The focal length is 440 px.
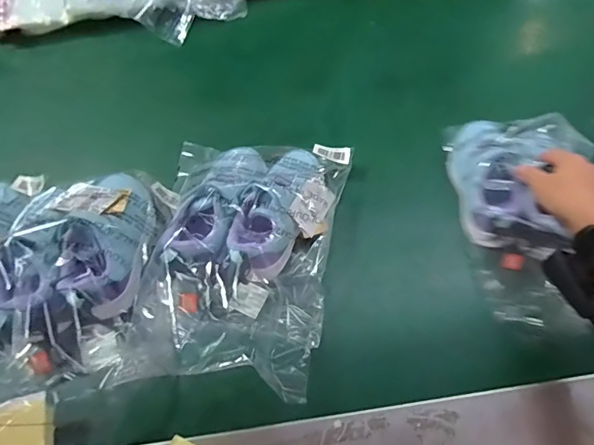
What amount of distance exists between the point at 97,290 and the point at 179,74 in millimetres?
439

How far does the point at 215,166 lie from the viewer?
1.934 feet

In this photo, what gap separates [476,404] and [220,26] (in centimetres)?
74.9

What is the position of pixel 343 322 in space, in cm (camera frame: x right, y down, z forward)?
(5.7, 11.8, 50.9)

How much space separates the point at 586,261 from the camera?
1.156 feet

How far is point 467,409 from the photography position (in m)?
0.411

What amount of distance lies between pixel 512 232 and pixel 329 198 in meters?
0.232

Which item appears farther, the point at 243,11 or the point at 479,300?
the point at 243,11

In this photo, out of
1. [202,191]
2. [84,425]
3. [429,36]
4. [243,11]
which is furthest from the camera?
[243,11]

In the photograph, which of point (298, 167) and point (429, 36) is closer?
point (298, 167)

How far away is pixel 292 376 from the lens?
45.2 centimetres

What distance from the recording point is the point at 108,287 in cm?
52.1

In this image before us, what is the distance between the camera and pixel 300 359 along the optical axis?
462mm

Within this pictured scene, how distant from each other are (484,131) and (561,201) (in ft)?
0.518

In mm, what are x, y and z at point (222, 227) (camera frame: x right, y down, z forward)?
(-81, 7, 527)

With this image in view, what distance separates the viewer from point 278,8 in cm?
84.2

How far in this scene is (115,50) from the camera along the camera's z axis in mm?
832

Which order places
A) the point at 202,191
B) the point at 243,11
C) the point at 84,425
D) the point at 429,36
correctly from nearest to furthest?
1. the point at 84,425
2. the point at 202,191
3. the point at 429,36
4. the point at 243,11

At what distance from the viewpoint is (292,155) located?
1.945ft

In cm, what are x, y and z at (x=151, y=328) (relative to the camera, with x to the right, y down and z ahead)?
(-15.1, 11.5, 50.2)

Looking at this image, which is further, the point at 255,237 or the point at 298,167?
the point at 298,167

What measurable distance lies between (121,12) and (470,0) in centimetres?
61.6

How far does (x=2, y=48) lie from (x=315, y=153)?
0.616 metres
